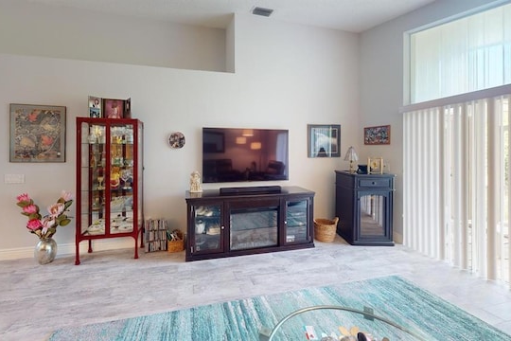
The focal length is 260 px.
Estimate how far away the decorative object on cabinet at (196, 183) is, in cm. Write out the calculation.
Endpoints: (195, 170), (195, 193)
True size ≈ 31.8 cm
Size in pixels = 193 - 170 = 23 px
Distance from the camera = focal length * true size / size in pixels = 260 * 31.8 / 23 = 359.5 cm
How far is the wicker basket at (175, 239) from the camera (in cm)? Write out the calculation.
Endpoints: (175, 229), (175, 252)
True size ≈ 31.5 cm
Size in pixels = 252 - 229 = 23 px
Distance from the camera = focal length * true size / size in pixels = 260 * 31.5 / 23 = 356.1 cm
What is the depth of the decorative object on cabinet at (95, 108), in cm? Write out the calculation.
Endpoints: (94, 96), (95, 117)
True size ≈ 27.5 cm
Size in pixels = sqrt((95 - 94)^2 + (117 - 96)^2) = 21 px
Distance from the camera = focal length * true size / size in pixels = 260 * 27.5 / 21 = 340.5 cm
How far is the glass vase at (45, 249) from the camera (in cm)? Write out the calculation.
Endpoints: (45, 238), (45, 264)
True size ≈ 31.2 cm
Size in pixels = 264 - 238 = 26 px
Distance from the camera = focal length * true size / size in pixels = 260 * 31.2 / 26 = 312.0 cm
